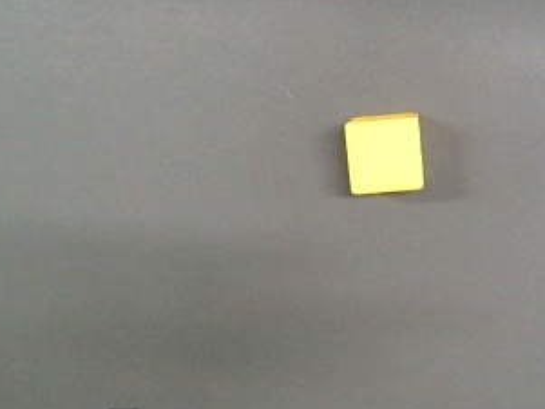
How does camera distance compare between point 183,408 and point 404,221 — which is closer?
point 404,221

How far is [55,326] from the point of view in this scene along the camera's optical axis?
0.60 meters

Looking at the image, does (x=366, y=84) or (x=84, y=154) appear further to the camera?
(x=84, y=154)

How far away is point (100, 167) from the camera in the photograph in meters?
0.56

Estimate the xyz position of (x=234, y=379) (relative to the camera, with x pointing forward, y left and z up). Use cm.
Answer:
(57.4, 2.9, -13.9)

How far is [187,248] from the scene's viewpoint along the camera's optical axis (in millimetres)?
563

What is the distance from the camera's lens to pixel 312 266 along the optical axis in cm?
54.5

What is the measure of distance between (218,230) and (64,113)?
5.81 inches

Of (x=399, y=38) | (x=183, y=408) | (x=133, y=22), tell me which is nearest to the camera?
(x=399, y=38)

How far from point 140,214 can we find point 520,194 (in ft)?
0.96

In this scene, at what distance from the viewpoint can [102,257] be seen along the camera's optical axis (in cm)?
57.8

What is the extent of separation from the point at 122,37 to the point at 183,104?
2.65 inches

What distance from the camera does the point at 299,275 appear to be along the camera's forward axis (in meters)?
0.55

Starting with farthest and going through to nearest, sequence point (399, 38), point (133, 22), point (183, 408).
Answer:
point (183, 408), point (133, 22), point (399, 38)

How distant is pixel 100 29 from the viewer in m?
0.55

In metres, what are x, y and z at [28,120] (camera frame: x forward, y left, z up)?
(0.570, 0.185, 0.065)

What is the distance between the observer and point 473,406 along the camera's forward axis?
21.23 inches

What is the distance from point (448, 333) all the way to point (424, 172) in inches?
5.03

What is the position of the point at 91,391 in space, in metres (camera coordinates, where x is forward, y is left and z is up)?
(0.600, 0.144, -0.152)

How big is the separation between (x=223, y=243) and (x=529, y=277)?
23.7 centimetres

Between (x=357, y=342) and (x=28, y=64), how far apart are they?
33.1cm

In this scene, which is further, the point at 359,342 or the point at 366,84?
the point at 359,342

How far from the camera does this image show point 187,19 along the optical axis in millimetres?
531
